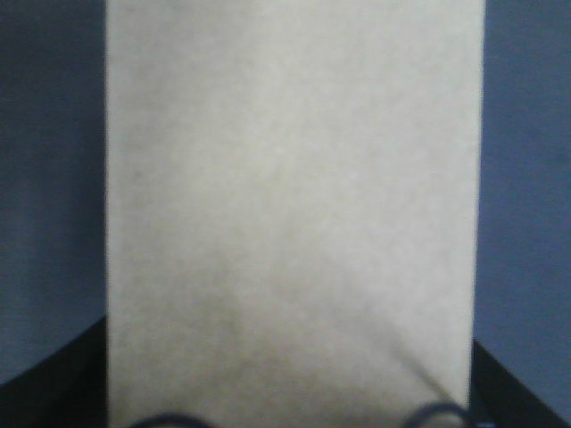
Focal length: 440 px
- range the package near 285,197 to the point at 208,192: 1.3 centimeters
- the package near 285,197/the point at 542,281 closer to camera: the package near 285,197
- the point at 481,334 distance from lens: 22.8 centimeters
- line length the point at 432,136 to the point at 481,334: 18.9 centimeters
- farther from viewpoint the point at 482,304 vs the point at 452,221: the point at 482,304
- the point at 452,221 to the point at 482,304 straight line: 17.6 centimeters
- camera range to the point at 308,269: 7.4 centimeters
